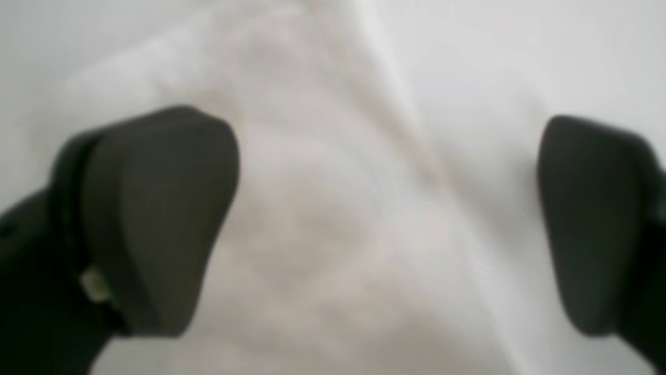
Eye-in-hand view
<question>Along the optical axis, what's the offset from the spot at pixel <475, 237> to the spot at pixel <46, 102>?</question>
<answer>45 millimeters</answer>
<question>For this image, determine the depth of the spot at pixel <585, 233>.</question>
<answer>80 millimeters</answer>
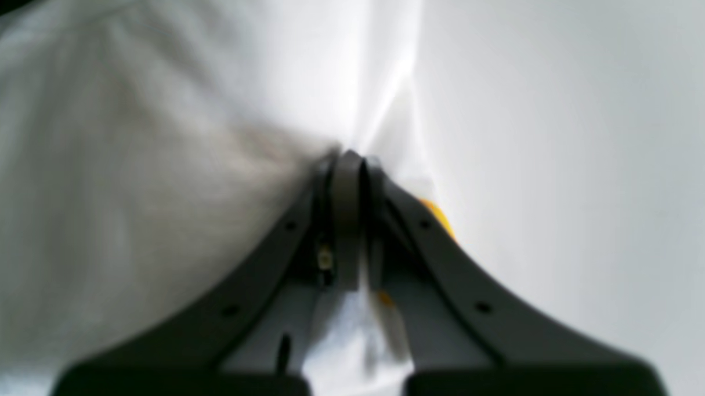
<question>For this image, determine the depth of the spot at pixel <666, 75>.</question>
<answer>121 millimeters</answer>
